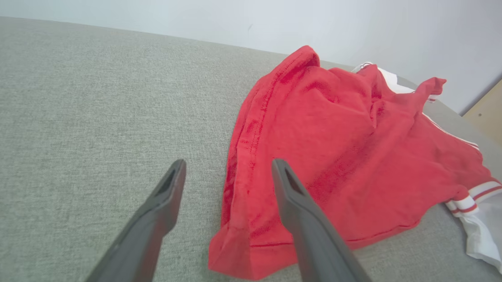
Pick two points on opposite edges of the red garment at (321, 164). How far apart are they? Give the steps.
Real size ≈ 19.0 cm
Endpoints: (274, 69), (363, 246)
Apparent size = √((363 − 274)² + (246 − 69)²) = 198 px
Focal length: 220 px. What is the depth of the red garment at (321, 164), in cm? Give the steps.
Depth = focal length × real size / apparent size = 220 × 19.0 / 198 = 21.1 cm
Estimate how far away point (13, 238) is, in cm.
11.6
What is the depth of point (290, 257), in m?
0.14
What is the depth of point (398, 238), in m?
0.18
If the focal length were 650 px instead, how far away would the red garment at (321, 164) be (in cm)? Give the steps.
Depth = focal length × real size / apparent size = 650 × 19.0 / 198 = 62.4 cm
